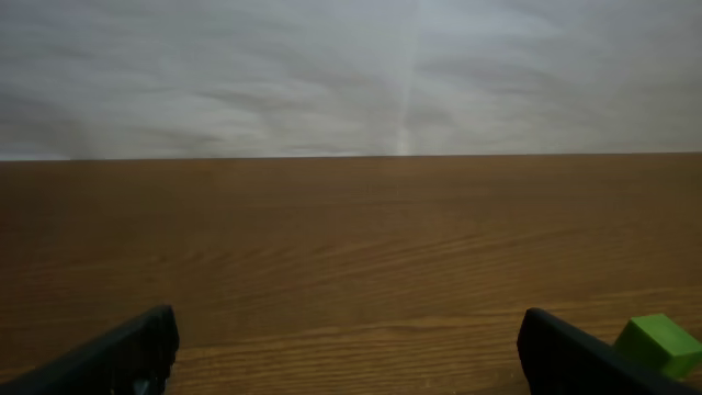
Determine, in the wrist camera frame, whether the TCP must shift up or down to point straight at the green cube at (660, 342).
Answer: Down.
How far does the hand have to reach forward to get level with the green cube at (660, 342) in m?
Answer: 0.089 m.
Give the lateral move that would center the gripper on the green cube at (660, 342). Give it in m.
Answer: Right 0.181 m.
